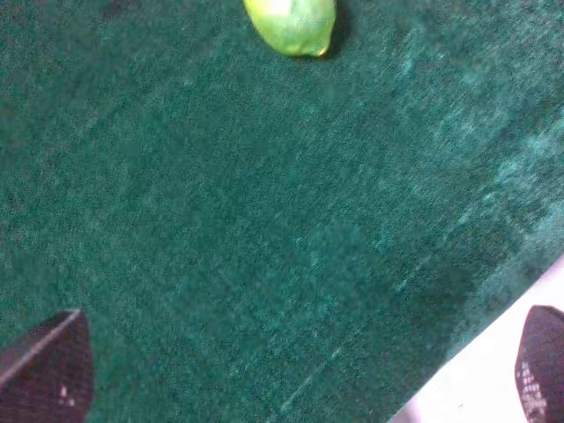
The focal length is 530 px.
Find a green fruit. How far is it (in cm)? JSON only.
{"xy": [292, 22], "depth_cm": 39.0}
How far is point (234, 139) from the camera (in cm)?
42.5
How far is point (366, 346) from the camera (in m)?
0.397
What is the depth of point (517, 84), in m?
0.428
